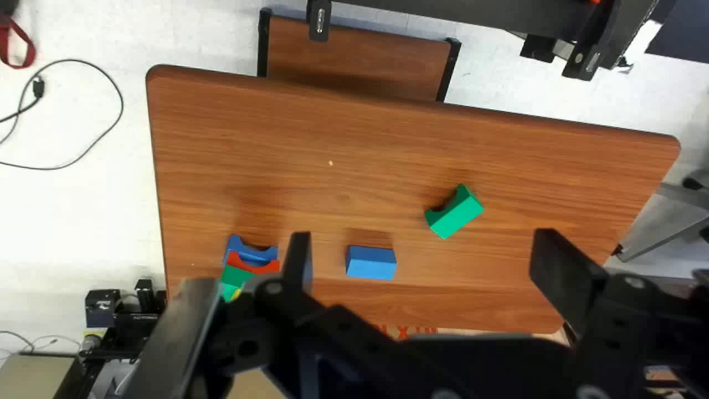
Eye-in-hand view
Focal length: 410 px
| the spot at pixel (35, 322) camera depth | 65.8 inches. |
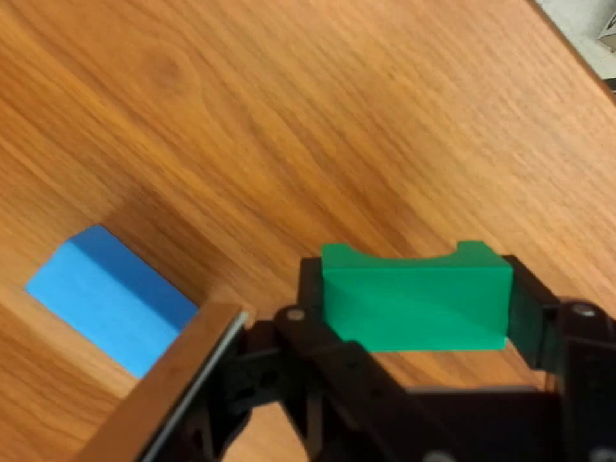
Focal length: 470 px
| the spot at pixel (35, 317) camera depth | 8.9 inches. |
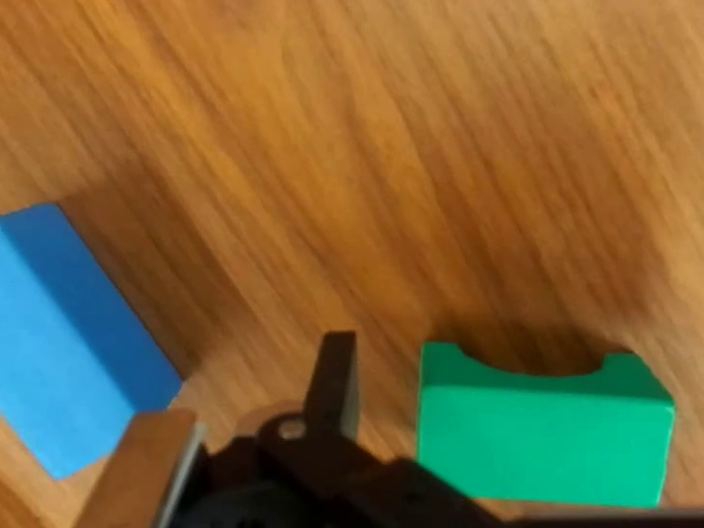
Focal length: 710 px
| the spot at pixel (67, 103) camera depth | 7.3 inches. |
